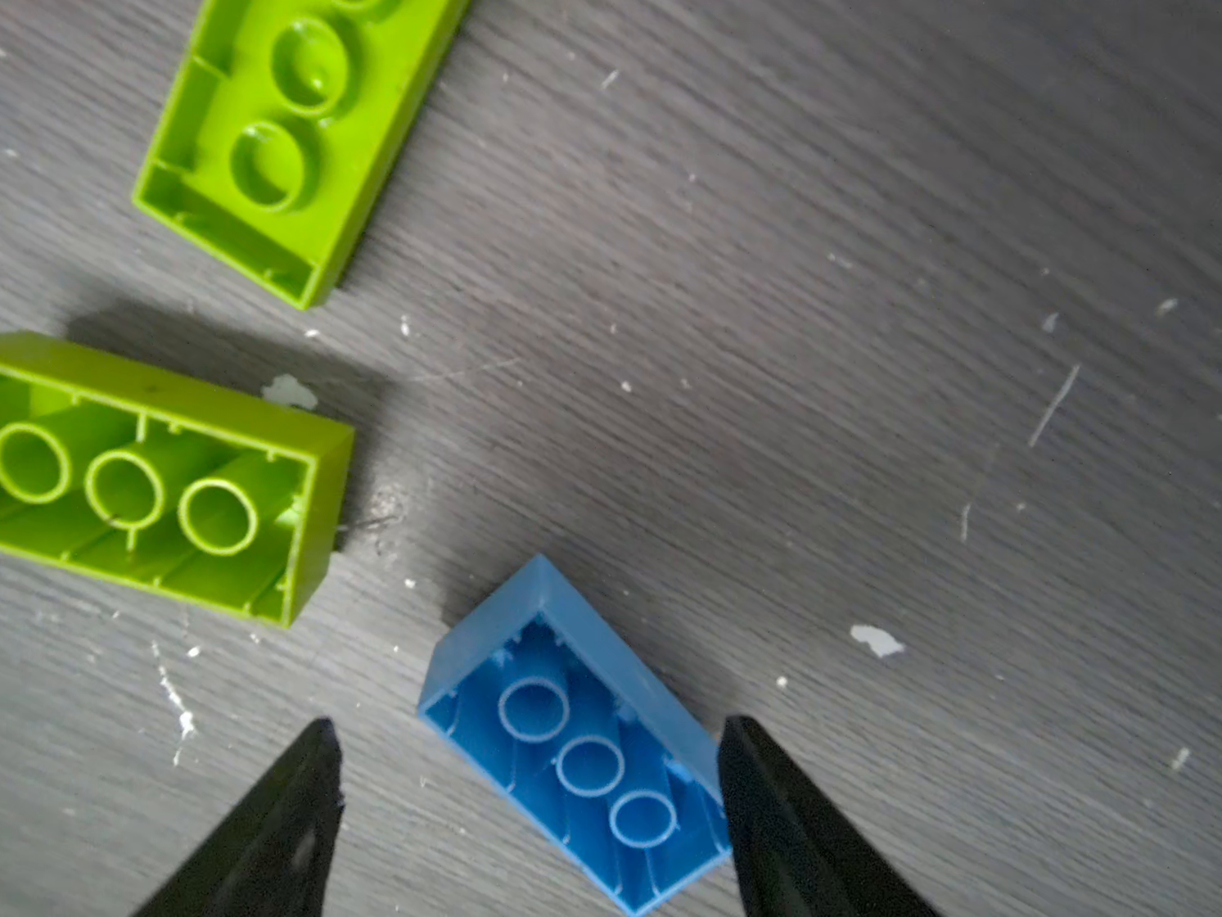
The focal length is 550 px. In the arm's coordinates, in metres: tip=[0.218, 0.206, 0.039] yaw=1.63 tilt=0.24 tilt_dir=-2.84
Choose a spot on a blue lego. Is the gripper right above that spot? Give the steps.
Blue lego: pixel (555, 710)
Going straight down, the gripper lands at: (531, 712)
Error right in the picture ~ 0.005 m
Error up in the picture ~ -0.001 m
Picture right, in the arm's axes = (cos(yaw), sin(yaw)) = (cos(1.63), sin(1.63)) = (-0.059, 0.998)
Picture up, in the arm's axes = (-sin(yaw), cos(yaw)) = (-0.998, -0.059)
Move = error right * picture right + error up * picture up = 0.005 * (-0.059, 0.998) + (-0.001) * (-0.998, -0.059) = (0.001, 0.005) m
Goal = tip + move = (0.218, 0.206) + (0.001, 0.005) = (0.219, 0.211) m
Length of the move = sqrt(0.001**2 + 0.005**2) = 0.005 m
Lined up (within 0.02 m)? 0.005 < 0.02, so yes
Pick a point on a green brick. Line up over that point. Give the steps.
Green brick: pixel (107, 468)
Going straight down, the gripper lands at: (531, 712)
Error right in the picture ~ -0.073 m
Error up in the picture ~ 0.043 m
Picture right, in the arm's axes = (cos(yaw), sin(yaw)) = (cos(1.63), sin(1.63)) = (-0.059, 0.998)
Picture up, in the arm's axes = (-sin(yaw), cos(yaw)) = (-0.998, -0.059)
Move = error right * picture right + error up * picture up = -0.073 * (-0.059, 0.998) + 0.043 * (-0.998, -0.059) = (-0.039, -0.075) m
Goal = tip + move = (0.218, 0.206) + (-0.039, -0.075) = (0.179, 0.131) m
Length of the move = sqrt((-0.039)**2 + (-0.075)**2) = 0.085 m
Lined up before moving (within 0.02 m)? 0.085 >= 0.02, so no
